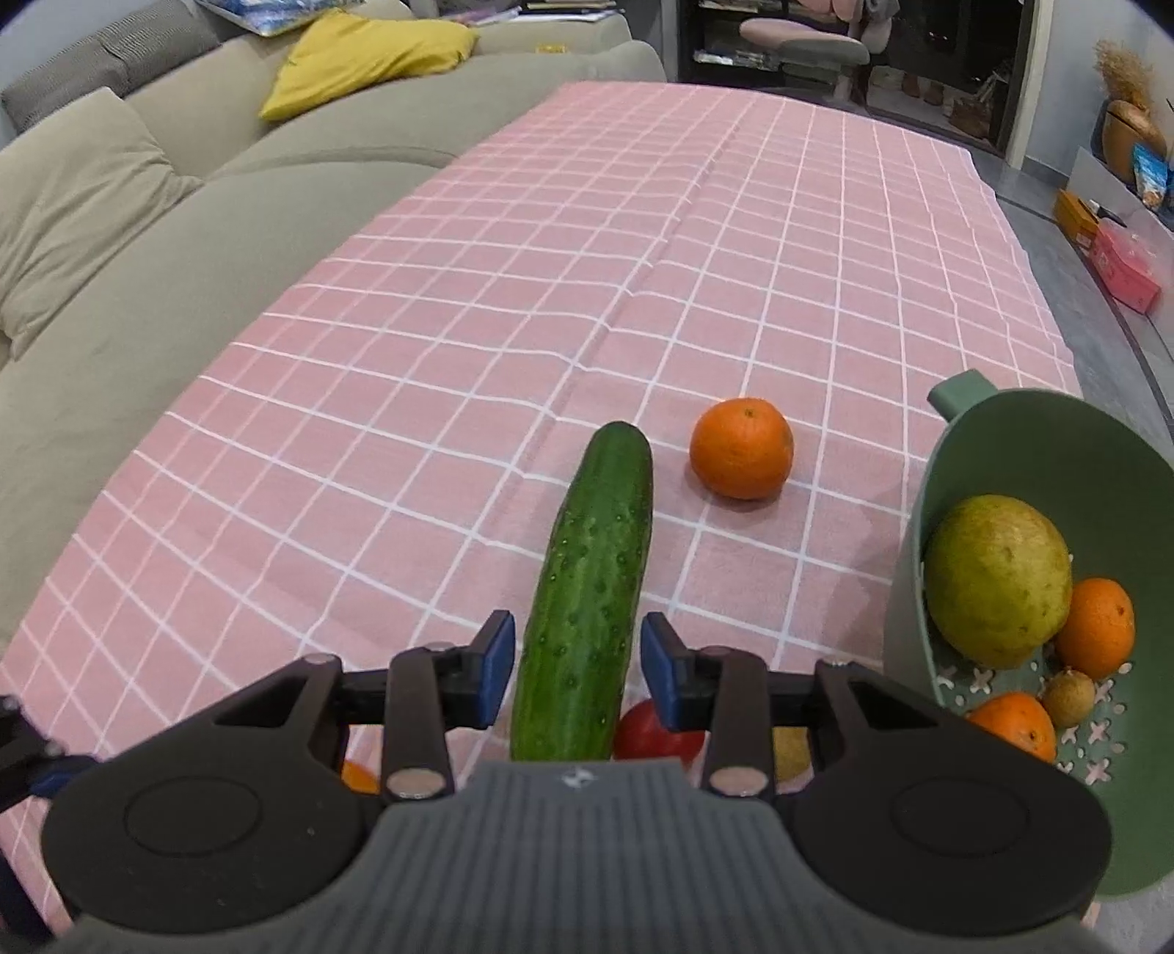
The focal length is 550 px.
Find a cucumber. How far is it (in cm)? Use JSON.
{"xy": [577, 647], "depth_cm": 17.5}
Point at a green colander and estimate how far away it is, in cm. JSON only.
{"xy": [1045, 448], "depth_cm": 17.4}
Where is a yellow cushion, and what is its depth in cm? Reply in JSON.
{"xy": [344, 54], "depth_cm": 83.5}
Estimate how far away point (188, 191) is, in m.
0.652
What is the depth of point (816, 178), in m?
0.454
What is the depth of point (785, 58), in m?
1.403
